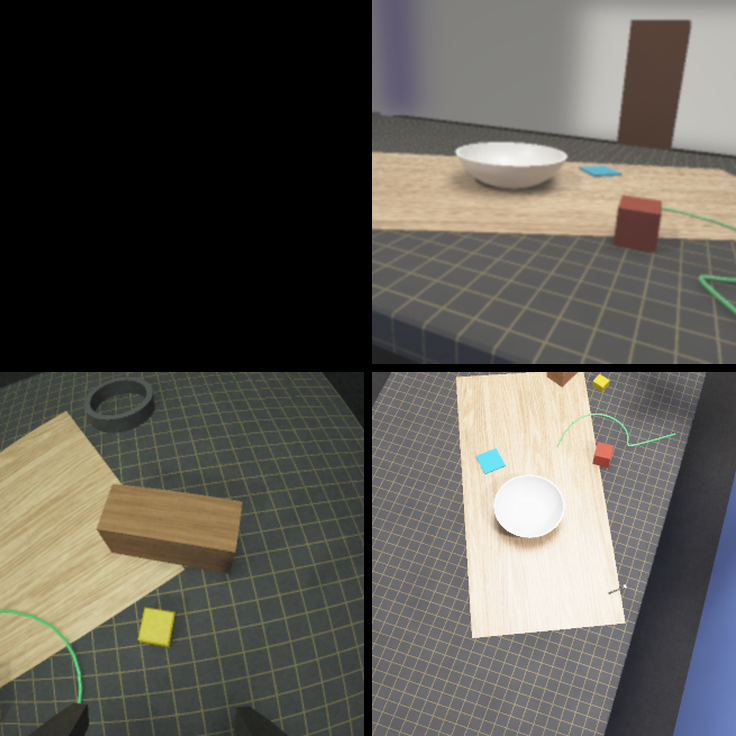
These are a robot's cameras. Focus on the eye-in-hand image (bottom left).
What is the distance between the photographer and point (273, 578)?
0.909 ft

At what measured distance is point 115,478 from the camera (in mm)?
329

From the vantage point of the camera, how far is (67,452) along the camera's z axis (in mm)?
351

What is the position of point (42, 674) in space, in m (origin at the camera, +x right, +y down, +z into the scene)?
(-0.130, 0.113, 0.251)

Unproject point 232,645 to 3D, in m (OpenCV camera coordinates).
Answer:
(0.044, 0.079, 0.256)

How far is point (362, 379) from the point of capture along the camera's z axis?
0.313 m

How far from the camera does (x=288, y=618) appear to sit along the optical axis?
261 mm

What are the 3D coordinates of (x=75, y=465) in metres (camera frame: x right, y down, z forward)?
(-0.127, -0.107, 0.341)

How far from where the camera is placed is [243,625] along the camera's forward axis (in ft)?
0.859

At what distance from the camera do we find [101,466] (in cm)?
33.7

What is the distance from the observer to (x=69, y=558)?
294 millimetres

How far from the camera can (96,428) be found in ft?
1.197
